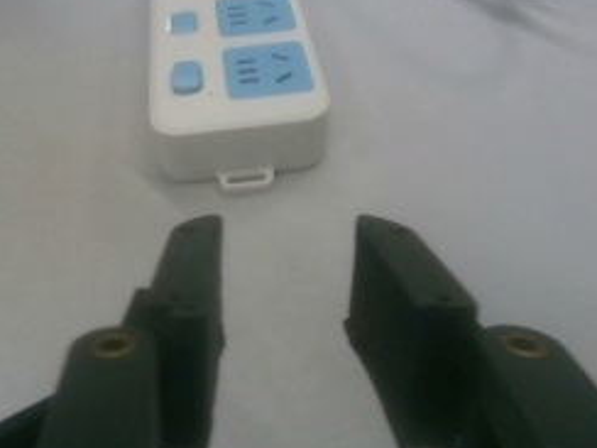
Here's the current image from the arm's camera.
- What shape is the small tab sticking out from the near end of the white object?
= It is a flattened rectangular loop with an open slot in the middle.
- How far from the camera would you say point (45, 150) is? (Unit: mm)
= 229
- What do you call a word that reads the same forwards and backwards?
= A palindrome
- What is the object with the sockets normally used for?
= It is used to supply electricity to several plugged-in devices at once.
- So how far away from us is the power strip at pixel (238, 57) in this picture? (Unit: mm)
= 223
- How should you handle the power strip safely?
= Grip it gently by the sides of its white casing, keeping your fingers out of the socket holes and away from any liquid.
